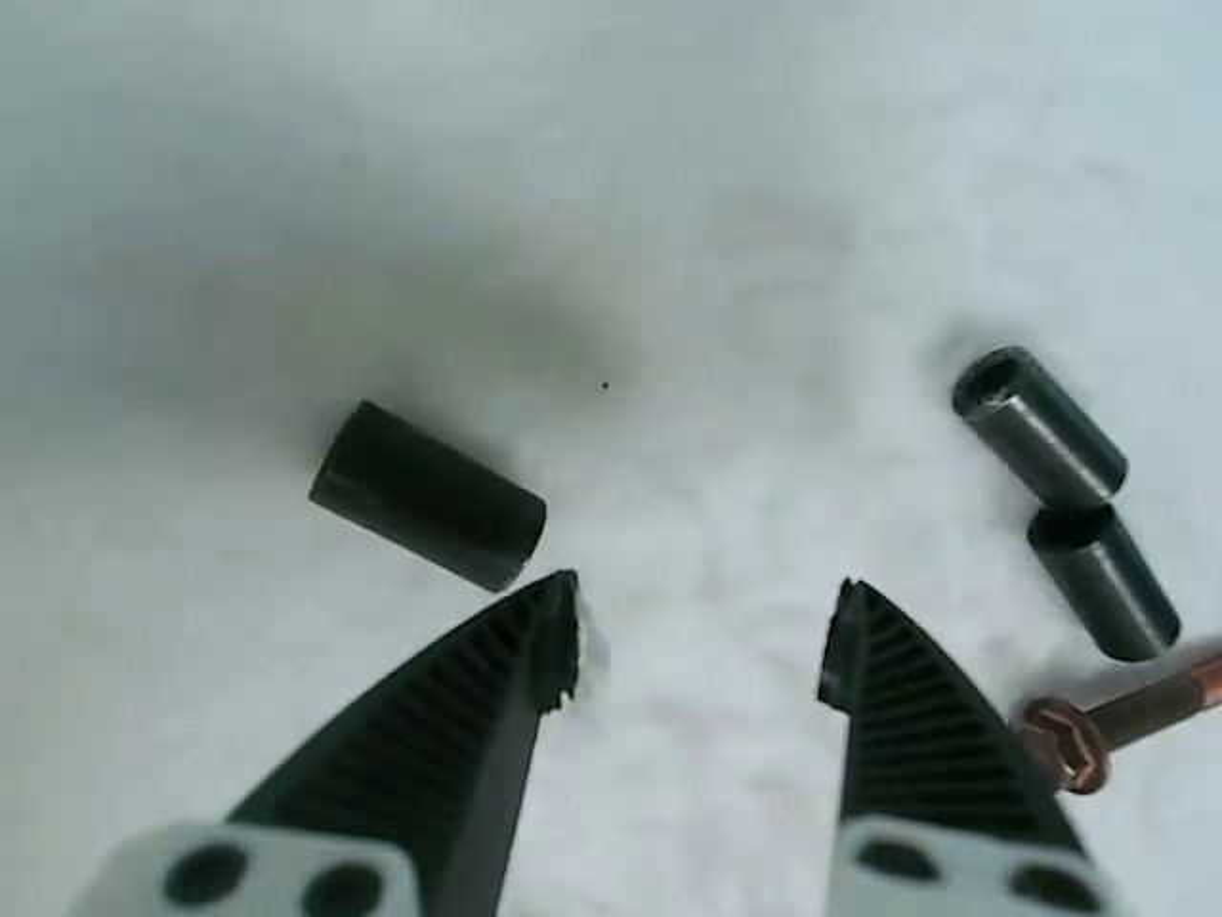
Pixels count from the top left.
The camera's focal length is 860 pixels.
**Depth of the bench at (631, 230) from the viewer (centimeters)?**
Its depth is about 14.6 centimeters.

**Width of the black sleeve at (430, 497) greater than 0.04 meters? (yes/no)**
no

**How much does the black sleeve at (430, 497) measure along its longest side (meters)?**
It's about 0.033 meters long.

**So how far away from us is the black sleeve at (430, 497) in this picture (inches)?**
It's 5.0 inches away.

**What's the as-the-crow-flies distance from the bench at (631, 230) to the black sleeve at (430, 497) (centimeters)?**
approx 5.7 centimeters

